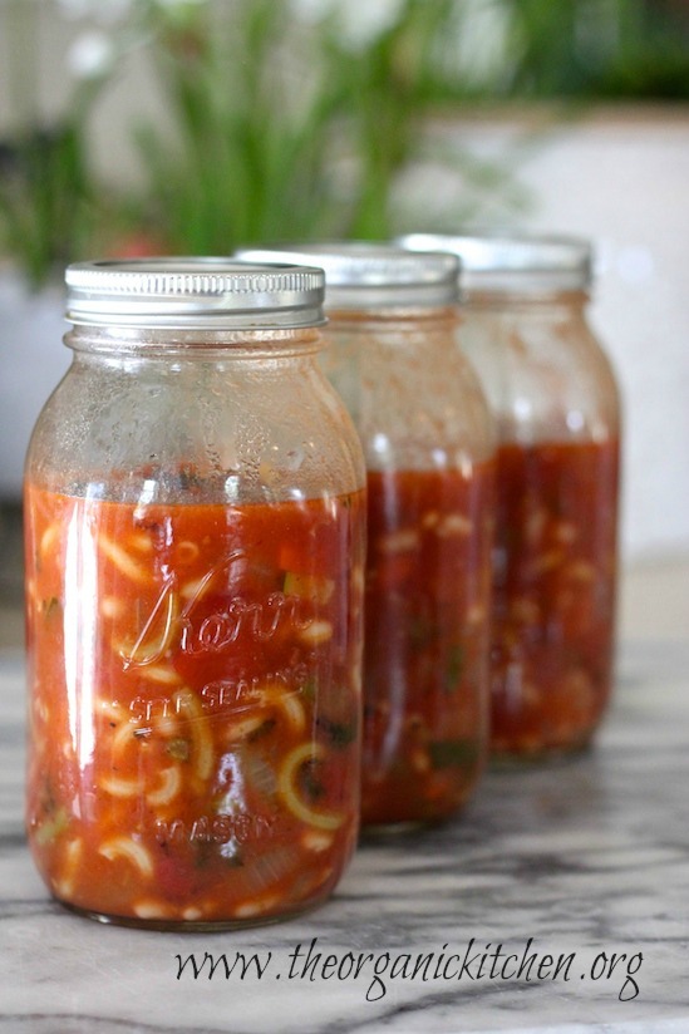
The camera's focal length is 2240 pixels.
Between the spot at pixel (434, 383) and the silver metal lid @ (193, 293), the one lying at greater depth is the spot at pixel (434, 383).
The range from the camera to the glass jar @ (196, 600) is 0.617 m.
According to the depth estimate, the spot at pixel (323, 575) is 0.636 m from the camera.
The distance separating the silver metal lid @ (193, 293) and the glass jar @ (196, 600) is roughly 0.084 m.
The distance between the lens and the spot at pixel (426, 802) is 0.726 m.
